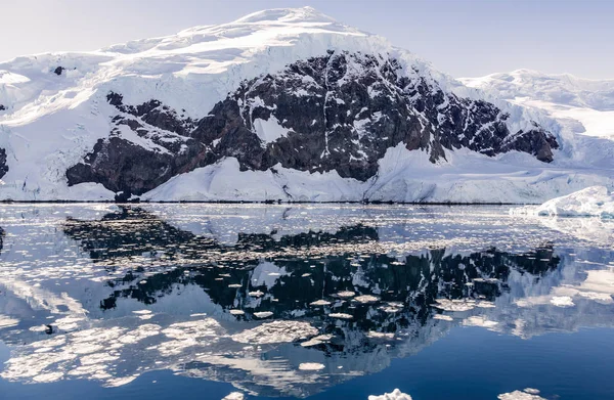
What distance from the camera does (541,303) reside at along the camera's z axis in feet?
65.1

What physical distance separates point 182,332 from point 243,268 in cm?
1111

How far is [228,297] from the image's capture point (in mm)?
20438

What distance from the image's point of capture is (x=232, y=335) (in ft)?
50.4

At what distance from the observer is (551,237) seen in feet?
143

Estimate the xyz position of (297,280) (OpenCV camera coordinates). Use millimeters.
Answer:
(-485, 4031, 23844)

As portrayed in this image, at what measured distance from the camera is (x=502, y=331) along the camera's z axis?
16.0 metres

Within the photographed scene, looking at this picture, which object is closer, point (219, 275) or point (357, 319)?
point (357, 319)

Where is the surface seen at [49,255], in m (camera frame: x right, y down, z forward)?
(-16.51, 3.54, 30.67)

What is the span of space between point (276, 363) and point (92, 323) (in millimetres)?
7534

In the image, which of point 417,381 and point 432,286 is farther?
point 432,286

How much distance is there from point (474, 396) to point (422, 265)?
1723 centimetres

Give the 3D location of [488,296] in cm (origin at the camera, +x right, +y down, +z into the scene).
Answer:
(797, 422, 2098)

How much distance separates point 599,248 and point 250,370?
3416cm

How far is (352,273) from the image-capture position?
25766mm

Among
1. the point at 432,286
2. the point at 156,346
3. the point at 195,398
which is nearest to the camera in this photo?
the point at 195,398

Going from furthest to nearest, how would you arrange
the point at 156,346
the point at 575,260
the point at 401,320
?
the point at 575,260 > the point at 401,320 > the point at 156,346

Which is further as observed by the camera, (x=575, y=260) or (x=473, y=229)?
(x=473, y=229)

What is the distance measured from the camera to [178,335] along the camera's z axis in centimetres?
1524

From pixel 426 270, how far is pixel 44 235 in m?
32.1

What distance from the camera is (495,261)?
2977cm

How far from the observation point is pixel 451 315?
1791 centimetres

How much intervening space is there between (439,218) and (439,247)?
32.6 m
